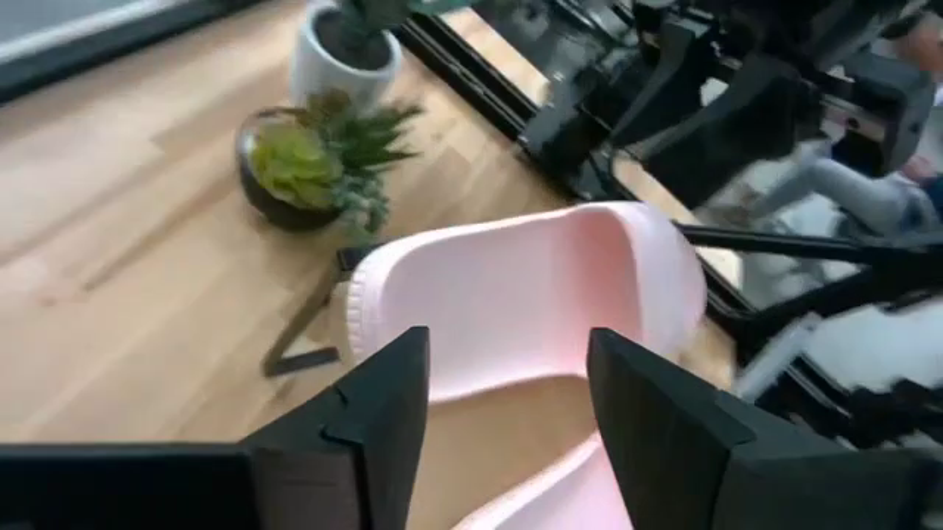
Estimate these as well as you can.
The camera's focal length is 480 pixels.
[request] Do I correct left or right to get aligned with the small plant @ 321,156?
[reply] left
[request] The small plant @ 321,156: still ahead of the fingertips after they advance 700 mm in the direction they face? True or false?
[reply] false
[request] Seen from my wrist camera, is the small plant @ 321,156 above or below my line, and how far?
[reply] up: 12 mm
